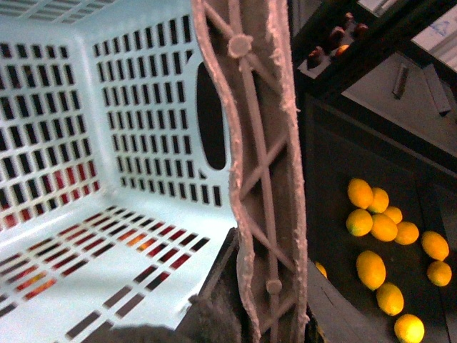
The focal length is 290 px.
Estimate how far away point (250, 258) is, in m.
0.07
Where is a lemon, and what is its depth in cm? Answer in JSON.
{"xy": [370, 264], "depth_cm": 68.8}
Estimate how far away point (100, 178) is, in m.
0.34
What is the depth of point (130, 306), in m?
0.22
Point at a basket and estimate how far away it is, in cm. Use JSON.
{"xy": [116, 217], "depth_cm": 31.7}
